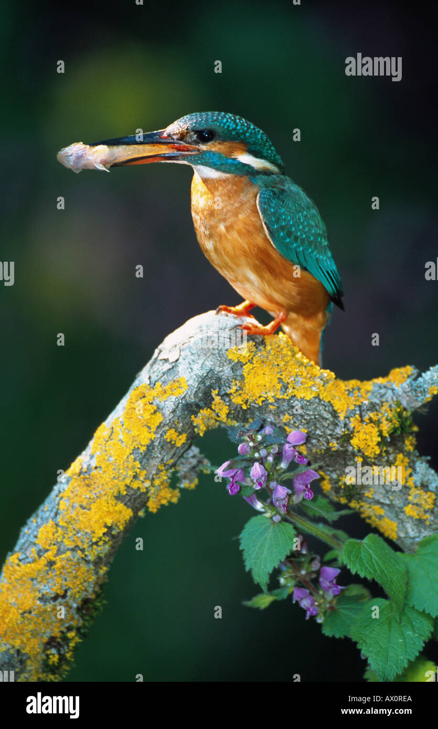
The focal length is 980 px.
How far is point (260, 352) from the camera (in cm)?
36.2
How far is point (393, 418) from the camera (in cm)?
35.9
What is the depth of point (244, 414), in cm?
36.0
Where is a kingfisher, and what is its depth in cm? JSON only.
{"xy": [243, 218], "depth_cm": 38.0}
